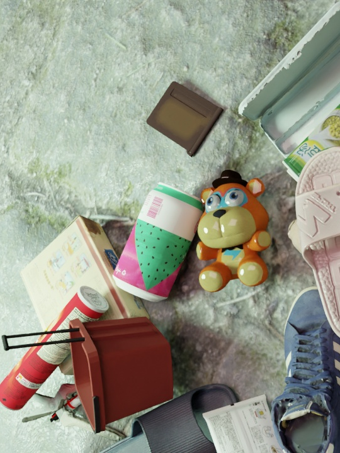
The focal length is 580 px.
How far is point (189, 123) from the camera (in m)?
0.94
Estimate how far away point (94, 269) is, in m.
0.91
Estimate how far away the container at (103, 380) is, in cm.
77.3
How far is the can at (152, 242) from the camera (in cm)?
86.5
